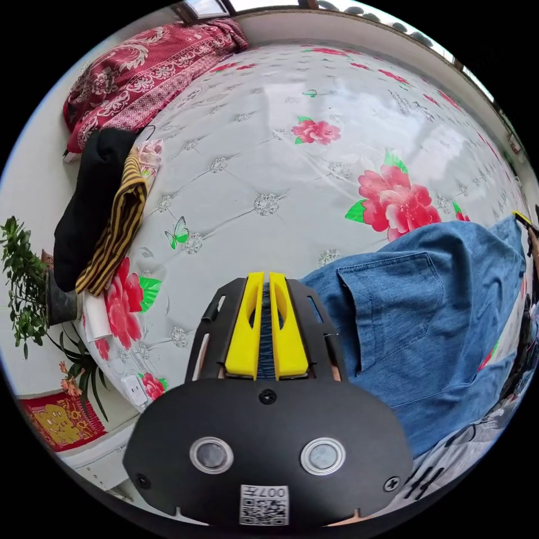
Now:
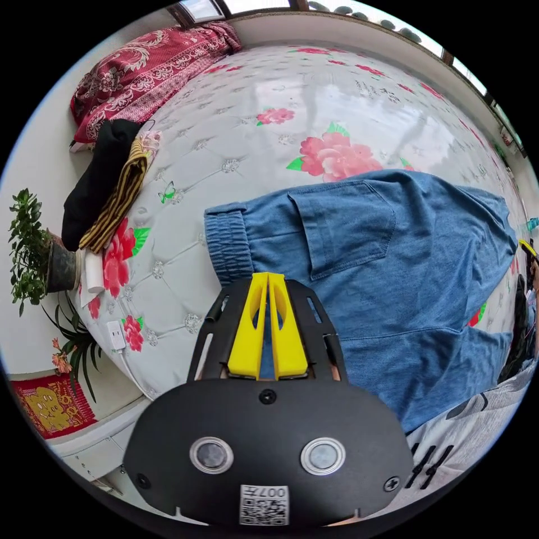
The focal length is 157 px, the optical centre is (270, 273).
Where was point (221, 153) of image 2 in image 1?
[250, 182]
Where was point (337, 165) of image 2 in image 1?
[400, 216]
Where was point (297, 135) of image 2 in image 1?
[351, 165]
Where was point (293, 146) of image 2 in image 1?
[349, 182]
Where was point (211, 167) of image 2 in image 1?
[238, 202]
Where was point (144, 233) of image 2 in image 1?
[153, 286]
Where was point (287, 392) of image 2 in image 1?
on the gripper
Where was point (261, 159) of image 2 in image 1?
[311, 198]
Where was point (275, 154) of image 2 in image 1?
[328, 193]
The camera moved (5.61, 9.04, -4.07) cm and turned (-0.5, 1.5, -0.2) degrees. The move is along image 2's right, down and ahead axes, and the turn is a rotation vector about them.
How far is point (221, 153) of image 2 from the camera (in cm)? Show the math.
Same point in image 1: (250, 182)
Lens distortion: too large to triangulate
Depth ~ 21.9 cm
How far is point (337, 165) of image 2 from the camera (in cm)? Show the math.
Same point in image 1: (400, 216)
Lens distortion: too large to triangulate
Depth ~ 18.8 cm
